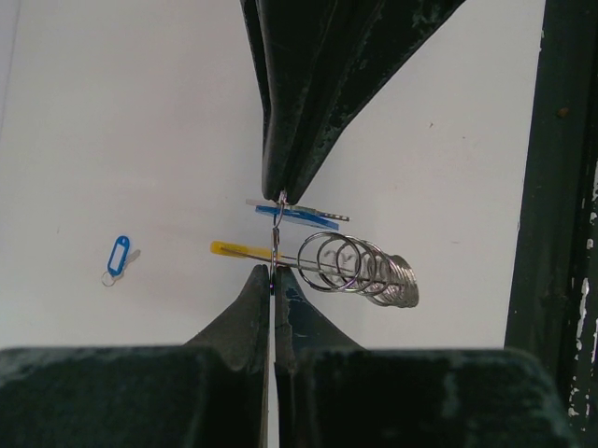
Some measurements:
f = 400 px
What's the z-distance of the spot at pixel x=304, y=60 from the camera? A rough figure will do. 9 cm
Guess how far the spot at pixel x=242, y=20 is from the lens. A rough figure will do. 42 cm
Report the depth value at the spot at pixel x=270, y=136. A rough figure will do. 11 cm
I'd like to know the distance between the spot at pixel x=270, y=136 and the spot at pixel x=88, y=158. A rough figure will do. 47 cm
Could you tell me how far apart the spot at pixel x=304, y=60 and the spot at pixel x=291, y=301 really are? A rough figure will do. 6 cm
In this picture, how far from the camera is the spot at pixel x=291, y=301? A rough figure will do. 11 cm
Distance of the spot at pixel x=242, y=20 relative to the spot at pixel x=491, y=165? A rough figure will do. 29 cm
